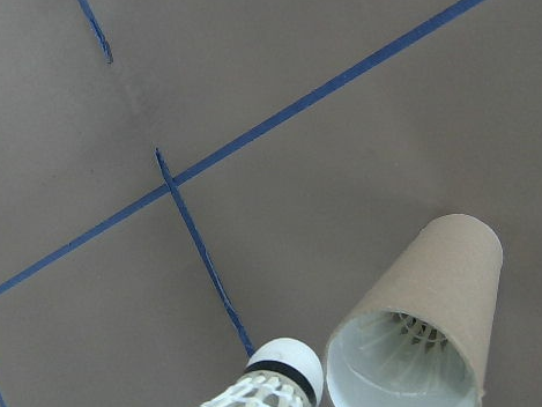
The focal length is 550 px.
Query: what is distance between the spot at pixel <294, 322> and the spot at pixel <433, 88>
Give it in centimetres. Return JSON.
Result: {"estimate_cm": 23.9}
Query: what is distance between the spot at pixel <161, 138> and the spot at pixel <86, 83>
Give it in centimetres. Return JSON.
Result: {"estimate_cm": 10.9}
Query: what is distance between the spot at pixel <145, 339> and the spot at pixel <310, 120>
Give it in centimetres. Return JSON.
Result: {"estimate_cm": 30.2}
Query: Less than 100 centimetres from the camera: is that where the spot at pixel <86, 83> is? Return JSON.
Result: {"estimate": true}
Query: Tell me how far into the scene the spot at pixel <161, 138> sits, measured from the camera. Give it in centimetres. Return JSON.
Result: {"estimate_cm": 53.5}
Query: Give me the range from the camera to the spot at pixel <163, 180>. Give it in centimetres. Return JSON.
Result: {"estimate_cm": 54.3}
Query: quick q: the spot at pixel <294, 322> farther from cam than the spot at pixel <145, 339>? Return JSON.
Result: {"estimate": false}
